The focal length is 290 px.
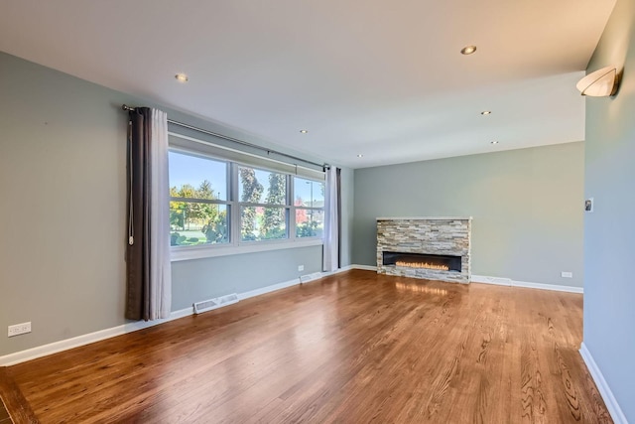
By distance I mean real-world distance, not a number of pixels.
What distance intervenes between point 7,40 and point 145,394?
2.83 meters

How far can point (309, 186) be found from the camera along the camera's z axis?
237 inches

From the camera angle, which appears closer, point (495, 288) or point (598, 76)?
point (598, 76)

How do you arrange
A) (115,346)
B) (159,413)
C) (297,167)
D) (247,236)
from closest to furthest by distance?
(159,413) < (115,346) < (247,236) < (297,167)

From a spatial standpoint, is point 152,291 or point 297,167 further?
point 297,167

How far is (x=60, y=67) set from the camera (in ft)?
8.50

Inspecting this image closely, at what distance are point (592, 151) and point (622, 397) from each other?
5.75 ft

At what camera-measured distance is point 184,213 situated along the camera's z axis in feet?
12.4

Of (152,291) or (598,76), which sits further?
(152,291)

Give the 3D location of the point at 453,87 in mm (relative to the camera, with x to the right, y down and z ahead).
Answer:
(1369, -1244, 2893)

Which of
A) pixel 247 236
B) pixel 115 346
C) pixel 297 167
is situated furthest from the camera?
pixel 297 167

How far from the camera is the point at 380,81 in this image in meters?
2.79

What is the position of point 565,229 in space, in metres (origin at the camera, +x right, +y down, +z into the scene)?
(4.35, 0.31, 5.07)

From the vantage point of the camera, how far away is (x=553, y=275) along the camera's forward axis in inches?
202

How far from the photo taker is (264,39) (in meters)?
2.14

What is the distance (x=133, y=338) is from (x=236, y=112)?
2.79 m

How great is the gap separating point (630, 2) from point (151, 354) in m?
4.22

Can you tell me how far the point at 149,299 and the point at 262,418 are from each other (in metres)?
2.06

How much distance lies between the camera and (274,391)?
6.79 feet

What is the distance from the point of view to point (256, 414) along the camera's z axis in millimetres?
1823

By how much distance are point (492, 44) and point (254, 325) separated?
3.53 meters

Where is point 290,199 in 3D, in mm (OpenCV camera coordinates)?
(-520, -246, 5492)

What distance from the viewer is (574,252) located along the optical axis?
498 cm
